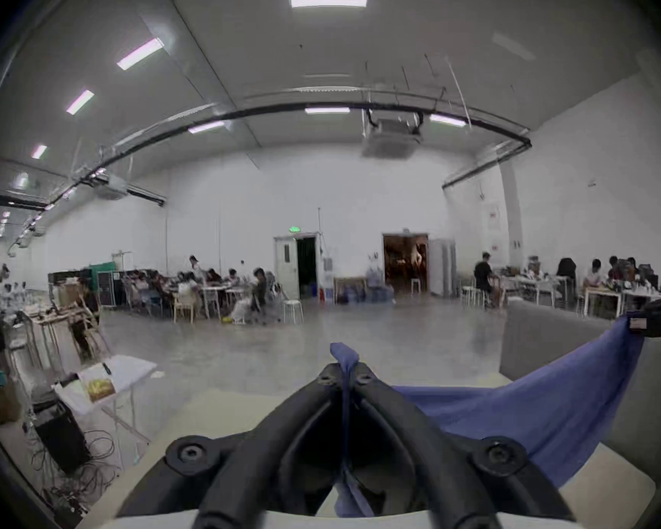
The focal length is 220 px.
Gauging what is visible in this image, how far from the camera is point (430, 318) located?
14.401 feet

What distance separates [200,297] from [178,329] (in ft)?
3.353

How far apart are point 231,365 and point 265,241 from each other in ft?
15.810

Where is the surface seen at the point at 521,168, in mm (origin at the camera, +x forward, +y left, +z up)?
(4998, -6400, 3324)

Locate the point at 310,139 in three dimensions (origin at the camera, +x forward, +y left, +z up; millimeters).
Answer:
(6400, 692, 4087)

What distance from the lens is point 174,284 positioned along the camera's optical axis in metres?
4.903

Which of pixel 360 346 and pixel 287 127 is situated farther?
pixel 287 127

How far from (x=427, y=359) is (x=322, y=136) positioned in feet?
22.056

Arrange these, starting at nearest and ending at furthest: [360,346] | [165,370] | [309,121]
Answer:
[165,370] → [360,346] → [309,121]

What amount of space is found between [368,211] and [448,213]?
2.810 m

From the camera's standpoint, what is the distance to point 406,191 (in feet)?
21.956

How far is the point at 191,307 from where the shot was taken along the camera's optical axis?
4.362 m

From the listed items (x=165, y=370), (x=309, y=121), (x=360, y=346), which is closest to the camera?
(x=165, y=370)

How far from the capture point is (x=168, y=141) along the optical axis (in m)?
5.187

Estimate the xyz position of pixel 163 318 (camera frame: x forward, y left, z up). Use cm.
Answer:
(438.8, 424.8, -133.9)

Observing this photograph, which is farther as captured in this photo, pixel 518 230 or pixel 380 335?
pixel 518 230

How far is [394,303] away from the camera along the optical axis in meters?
6.039

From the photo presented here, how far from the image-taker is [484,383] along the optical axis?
1.031 metres

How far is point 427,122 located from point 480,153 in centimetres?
278.3

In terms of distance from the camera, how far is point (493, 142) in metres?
5.086

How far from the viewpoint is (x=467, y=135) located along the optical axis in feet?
17.102

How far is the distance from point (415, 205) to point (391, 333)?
4.689 meters

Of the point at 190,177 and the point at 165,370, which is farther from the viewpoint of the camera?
the point at 190,177
